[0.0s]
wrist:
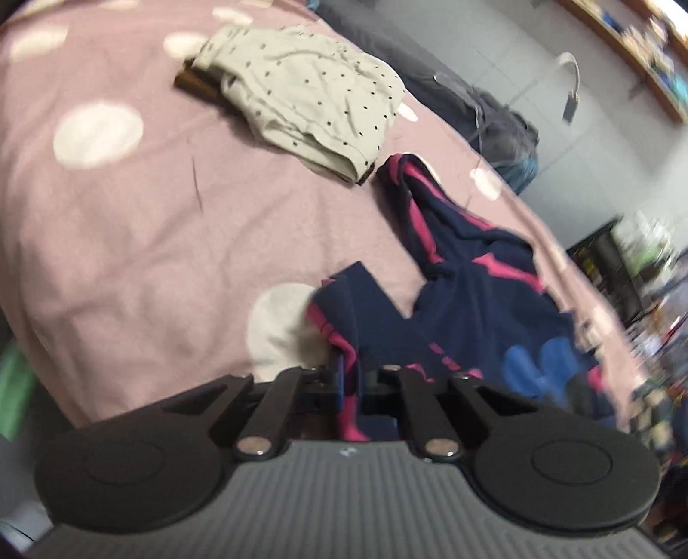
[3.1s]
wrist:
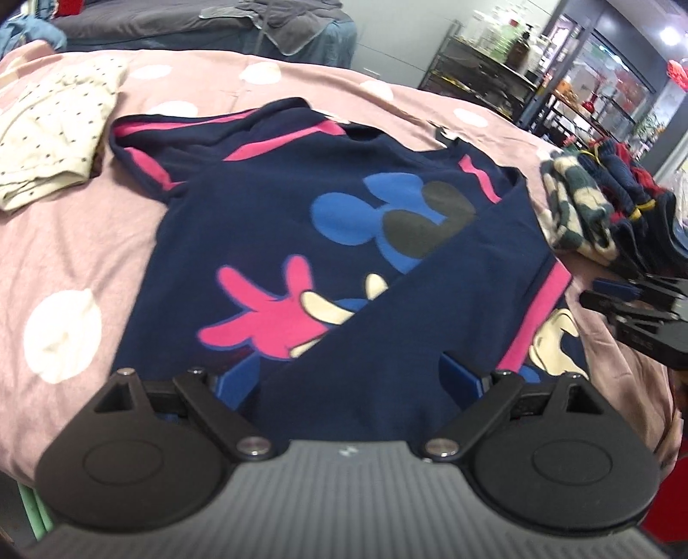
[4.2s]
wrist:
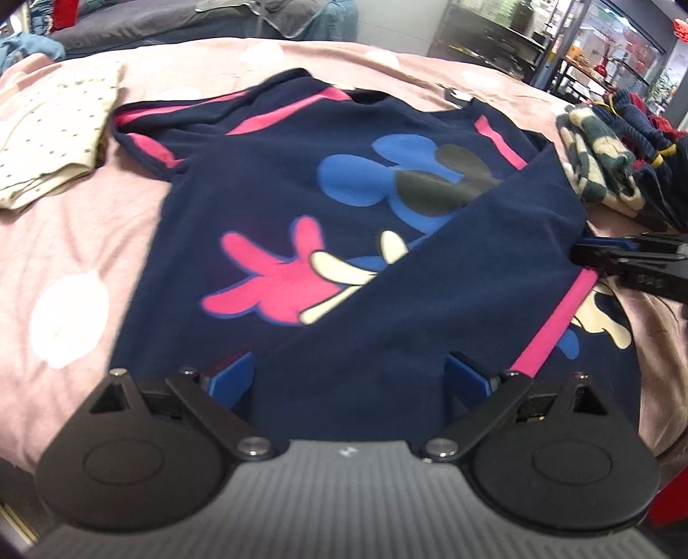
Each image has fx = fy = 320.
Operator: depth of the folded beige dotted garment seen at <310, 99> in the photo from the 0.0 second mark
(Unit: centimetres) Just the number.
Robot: 26.5
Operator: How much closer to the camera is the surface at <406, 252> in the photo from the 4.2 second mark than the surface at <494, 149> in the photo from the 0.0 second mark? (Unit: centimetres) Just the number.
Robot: 65.8
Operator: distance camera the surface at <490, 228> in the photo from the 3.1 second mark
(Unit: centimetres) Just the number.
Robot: 29.3
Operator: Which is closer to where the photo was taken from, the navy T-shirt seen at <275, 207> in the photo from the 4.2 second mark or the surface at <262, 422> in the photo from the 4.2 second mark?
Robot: surface at <262, 422> in the photo from the 4.2 second mark
